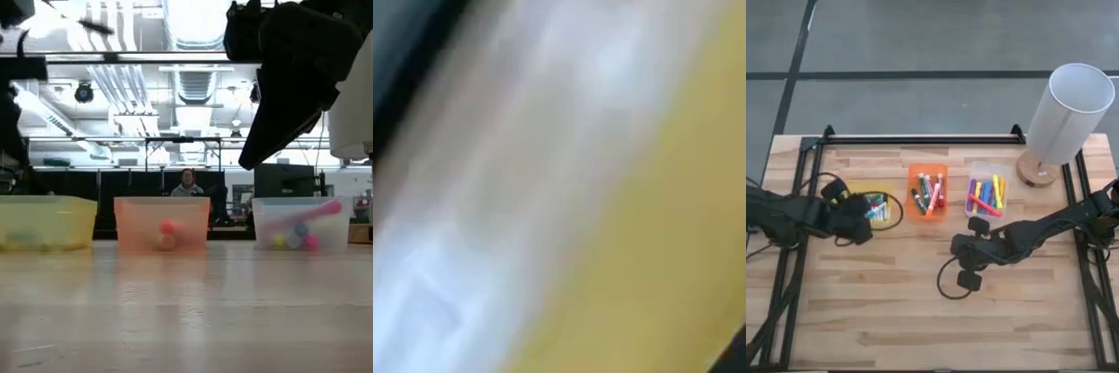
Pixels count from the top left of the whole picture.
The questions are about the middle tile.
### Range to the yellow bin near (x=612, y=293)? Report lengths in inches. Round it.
around 11 in

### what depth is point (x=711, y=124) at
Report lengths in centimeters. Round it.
around 27 cm

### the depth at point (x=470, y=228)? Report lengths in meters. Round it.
around 0.34 m

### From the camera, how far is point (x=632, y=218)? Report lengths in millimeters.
around 280 mm

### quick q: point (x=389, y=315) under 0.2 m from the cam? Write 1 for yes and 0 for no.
0

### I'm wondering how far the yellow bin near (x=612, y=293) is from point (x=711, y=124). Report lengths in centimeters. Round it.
around 7 cm

